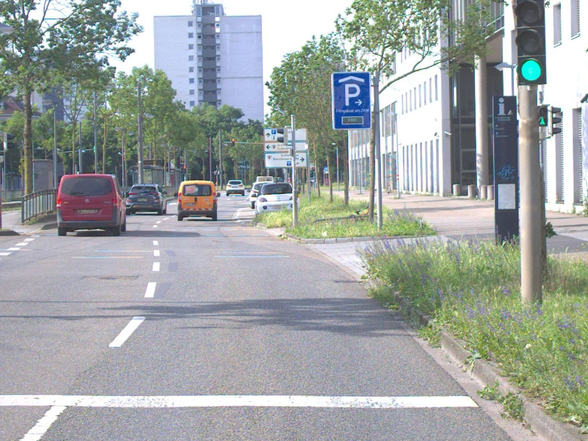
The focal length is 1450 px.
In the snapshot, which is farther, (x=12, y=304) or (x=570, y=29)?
(x=570, y=29)

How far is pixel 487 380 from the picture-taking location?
1128 cm

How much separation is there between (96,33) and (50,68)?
2.10 meters

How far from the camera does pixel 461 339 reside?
12.9 metres

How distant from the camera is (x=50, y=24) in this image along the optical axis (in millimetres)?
58145

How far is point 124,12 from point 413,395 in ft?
150

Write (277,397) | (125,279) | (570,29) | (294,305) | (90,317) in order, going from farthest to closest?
(570,29)
(125,279)
(294,305)
(90,317)
(277,397)

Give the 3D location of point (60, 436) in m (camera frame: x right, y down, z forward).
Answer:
(-1.41, 1.30, 8.79)

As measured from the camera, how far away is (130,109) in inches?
3135

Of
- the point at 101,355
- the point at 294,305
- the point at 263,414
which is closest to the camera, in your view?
the point at 263,414

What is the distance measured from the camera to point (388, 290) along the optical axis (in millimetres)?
19153

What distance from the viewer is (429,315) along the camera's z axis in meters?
15.3

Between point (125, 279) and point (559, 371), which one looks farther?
point (125, 279)

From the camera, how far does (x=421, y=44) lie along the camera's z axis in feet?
134

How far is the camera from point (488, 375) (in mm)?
11235

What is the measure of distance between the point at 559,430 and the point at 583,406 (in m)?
0.20

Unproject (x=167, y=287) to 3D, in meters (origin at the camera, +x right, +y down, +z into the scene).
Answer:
(-1.84, 0.97, 21.09)

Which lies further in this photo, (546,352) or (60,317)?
(60,317)

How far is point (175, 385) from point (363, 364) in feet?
6.57

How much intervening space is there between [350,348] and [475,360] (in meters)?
1.77

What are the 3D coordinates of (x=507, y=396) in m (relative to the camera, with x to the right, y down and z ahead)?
(1.43, 1.17, 9.75)

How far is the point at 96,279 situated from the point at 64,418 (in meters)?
13.6

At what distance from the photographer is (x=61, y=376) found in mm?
11369
